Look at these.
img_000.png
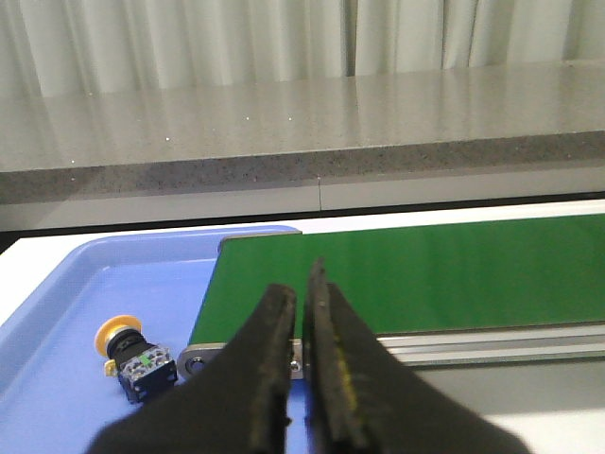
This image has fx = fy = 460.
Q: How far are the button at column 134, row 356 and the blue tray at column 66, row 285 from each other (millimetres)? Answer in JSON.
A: {"value_mm": 169}
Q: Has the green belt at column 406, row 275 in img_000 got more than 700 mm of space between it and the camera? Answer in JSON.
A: {"value": false}
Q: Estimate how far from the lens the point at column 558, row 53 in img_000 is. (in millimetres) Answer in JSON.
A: {"value_mm": 1123}
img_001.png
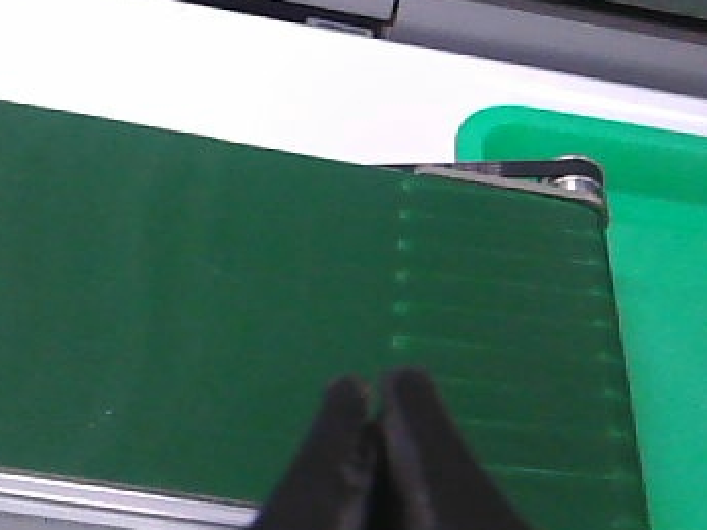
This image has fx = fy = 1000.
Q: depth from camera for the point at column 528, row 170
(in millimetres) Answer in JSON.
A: {"value_mm": 410}
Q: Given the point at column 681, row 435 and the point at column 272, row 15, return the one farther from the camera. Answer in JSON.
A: {"value": "point at column 272, row 15"}
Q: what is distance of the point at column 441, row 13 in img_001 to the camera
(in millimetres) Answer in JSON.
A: {"value_mm": 554}
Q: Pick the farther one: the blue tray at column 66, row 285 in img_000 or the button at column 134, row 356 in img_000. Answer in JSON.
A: {"value": "blue tray"}
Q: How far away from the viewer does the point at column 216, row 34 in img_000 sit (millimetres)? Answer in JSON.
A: {"value_mm": 1112}
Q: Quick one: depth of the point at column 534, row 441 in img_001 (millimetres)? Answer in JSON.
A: {"value_mm": 320}
